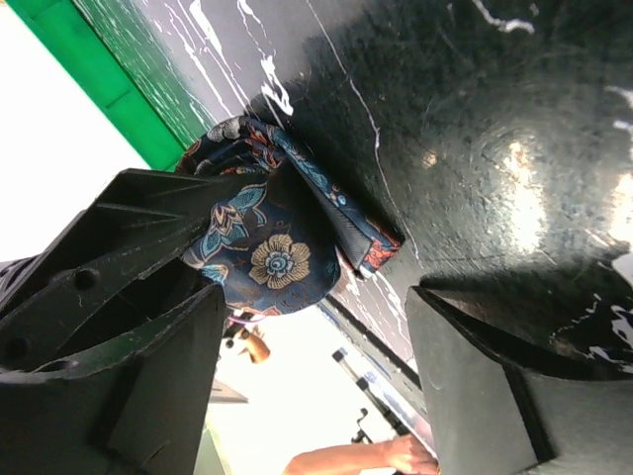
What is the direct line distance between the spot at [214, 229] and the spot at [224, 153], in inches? Just about 2.3 inches.
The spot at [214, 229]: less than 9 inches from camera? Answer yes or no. Yes.
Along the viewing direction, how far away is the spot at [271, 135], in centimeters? The camera is 14.6 centimeters from the spot at [271, 135].
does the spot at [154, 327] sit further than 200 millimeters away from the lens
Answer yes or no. No.
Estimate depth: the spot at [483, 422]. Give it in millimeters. I'd estimate 82 millimeters.
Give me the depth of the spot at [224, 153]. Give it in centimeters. It's about 19.3 centimeters away.
